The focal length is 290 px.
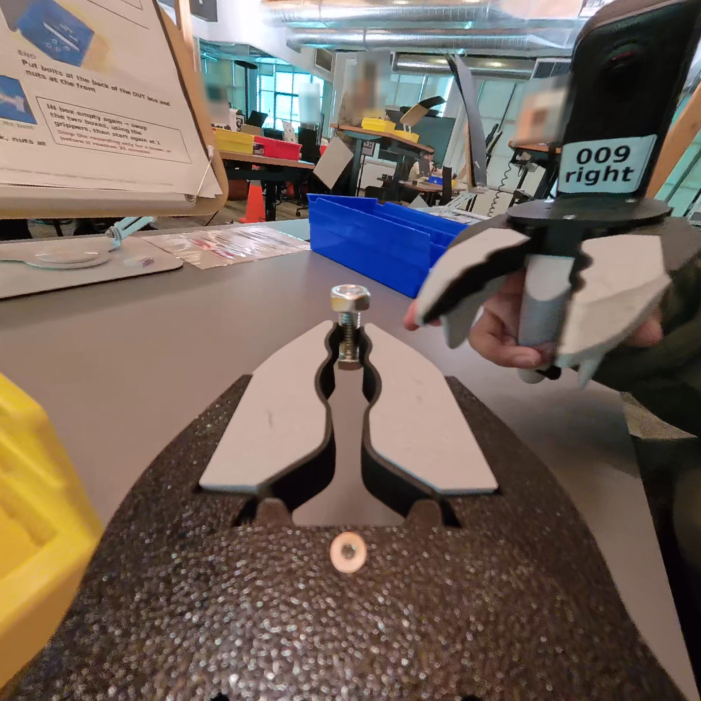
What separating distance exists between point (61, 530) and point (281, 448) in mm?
100

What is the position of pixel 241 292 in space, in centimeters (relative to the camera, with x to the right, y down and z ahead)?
(-14.7, -7.7, 39.5)

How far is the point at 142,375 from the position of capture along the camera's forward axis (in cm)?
24.2

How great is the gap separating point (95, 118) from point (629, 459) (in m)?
0.593

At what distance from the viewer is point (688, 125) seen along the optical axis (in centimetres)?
258.8

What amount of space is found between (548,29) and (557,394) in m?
6.579

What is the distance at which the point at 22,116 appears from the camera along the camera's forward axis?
0.254m

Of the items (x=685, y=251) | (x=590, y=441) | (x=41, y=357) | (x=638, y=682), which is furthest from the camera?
(x=590, y=441)

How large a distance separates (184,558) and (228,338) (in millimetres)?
278

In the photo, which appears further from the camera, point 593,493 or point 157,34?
point 157,34

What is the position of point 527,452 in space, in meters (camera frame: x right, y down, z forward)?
(0.042, 0.024, 0.070)

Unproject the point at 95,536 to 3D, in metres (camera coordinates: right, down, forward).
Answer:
(-0.088, 0.064, 0.101)

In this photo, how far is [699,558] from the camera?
6.67 inches

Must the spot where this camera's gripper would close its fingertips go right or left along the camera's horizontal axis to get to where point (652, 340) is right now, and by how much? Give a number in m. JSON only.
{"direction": "right", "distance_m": 0.158}

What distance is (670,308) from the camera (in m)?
0.191

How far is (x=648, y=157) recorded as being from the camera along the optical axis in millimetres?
153

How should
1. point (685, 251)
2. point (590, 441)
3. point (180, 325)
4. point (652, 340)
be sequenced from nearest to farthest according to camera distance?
1. point (685, 251)
2. point (652, 340)
3. point (590, 441)
4. point (180, 325)

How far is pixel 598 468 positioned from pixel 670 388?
0.080 meters

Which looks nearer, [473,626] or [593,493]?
[473,626]

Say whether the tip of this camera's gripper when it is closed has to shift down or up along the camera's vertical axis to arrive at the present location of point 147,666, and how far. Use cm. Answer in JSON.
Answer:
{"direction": "down", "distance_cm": 5.1}

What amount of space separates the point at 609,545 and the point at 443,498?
21.3cm

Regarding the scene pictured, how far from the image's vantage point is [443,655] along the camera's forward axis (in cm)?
3.9

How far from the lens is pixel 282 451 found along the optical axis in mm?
70

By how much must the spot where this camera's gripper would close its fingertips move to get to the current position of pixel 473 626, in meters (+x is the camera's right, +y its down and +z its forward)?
(0.018, 0.049, -0.102)

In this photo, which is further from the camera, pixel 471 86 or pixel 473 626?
pixel 471 86

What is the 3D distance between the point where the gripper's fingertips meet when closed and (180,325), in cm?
24.5

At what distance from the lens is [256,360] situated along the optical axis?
28.3 centimetres
